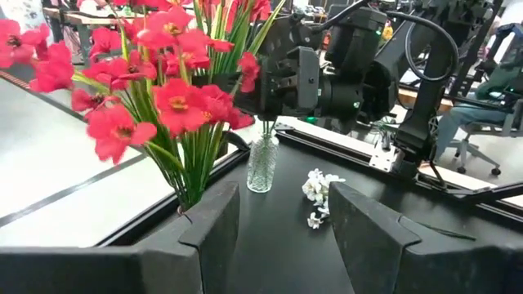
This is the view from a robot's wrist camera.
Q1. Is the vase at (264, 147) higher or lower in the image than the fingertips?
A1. Higher.

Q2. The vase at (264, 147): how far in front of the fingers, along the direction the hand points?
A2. 39.5 centimeters.

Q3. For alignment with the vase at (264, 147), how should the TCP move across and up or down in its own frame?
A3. Left by 1.0 centimeters, then down by 11.9 centimeters.

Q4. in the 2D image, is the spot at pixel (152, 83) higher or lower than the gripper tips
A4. Higher.

